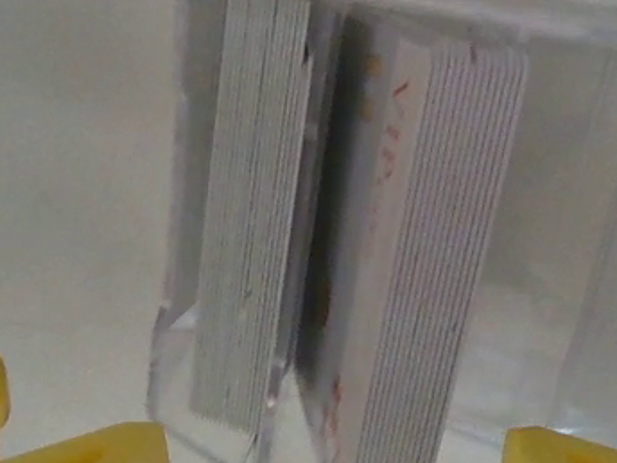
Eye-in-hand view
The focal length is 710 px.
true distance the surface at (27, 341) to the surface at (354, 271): 16 cm
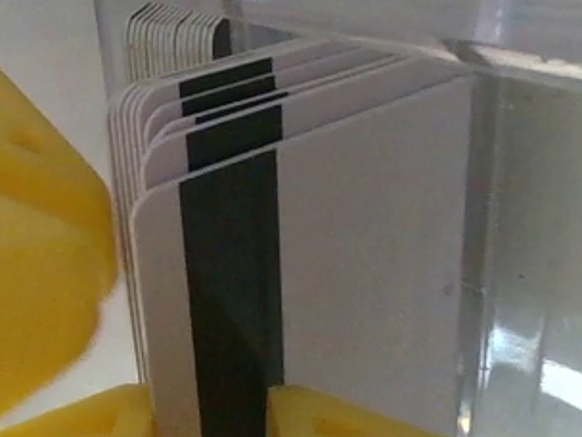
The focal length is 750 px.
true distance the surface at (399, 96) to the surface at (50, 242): 5 cm
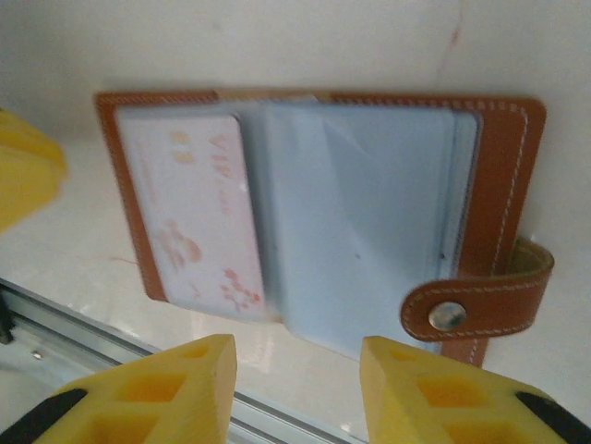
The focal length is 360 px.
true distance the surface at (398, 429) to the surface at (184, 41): 13 cm
